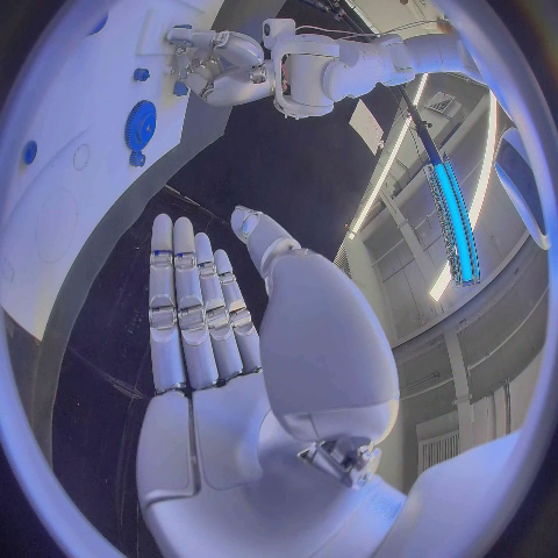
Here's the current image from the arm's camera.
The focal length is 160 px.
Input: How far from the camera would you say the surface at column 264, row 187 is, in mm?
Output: ~912 mm
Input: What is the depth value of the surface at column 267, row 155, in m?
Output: ~0.840 m
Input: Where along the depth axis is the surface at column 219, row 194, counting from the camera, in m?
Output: ~0.871 m
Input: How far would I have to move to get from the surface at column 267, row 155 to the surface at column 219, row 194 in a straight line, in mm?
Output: ~353 mm
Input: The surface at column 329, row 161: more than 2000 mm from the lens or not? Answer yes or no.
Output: no
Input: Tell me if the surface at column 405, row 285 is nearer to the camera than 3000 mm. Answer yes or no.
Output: yes
